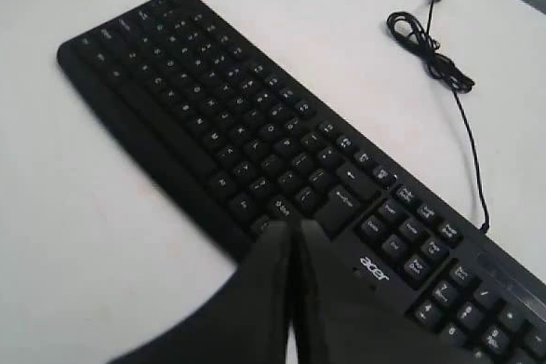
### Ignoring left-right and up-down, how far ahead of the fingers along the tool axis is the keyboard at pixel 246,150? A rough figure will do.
~23 cm

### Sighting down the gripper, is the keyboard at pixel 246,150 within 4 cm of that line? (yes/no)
no

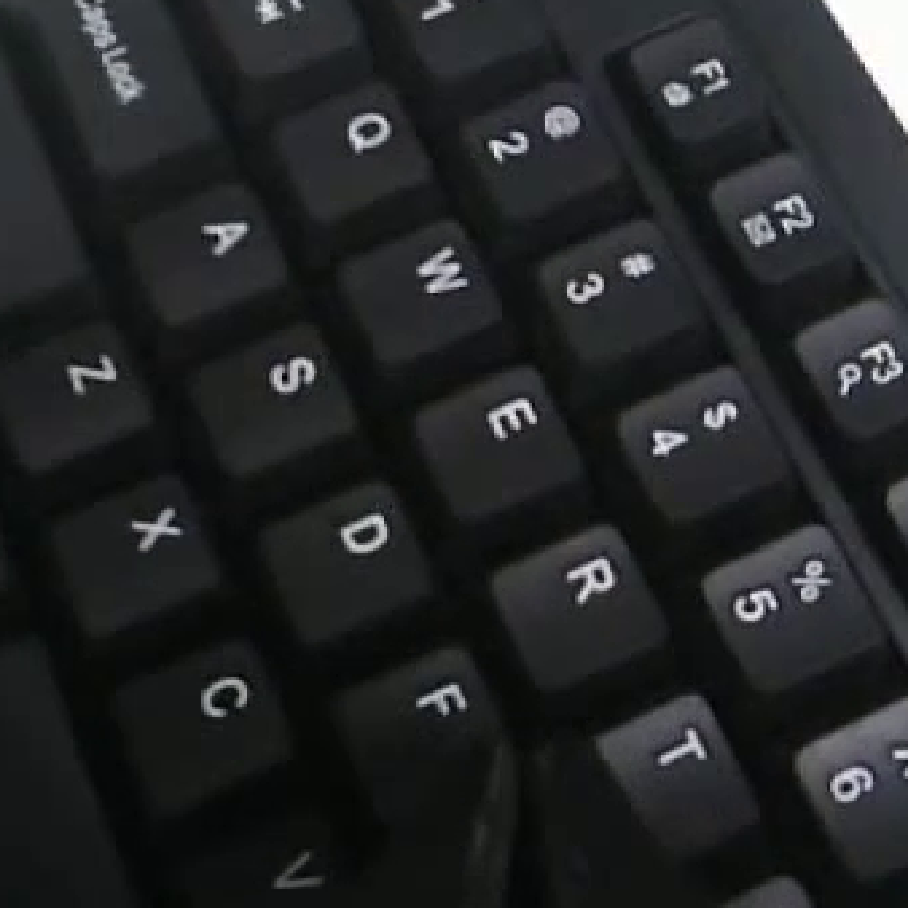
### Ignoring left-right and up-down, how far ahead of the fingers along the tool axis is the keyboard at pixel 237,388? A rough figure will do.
~3 cm

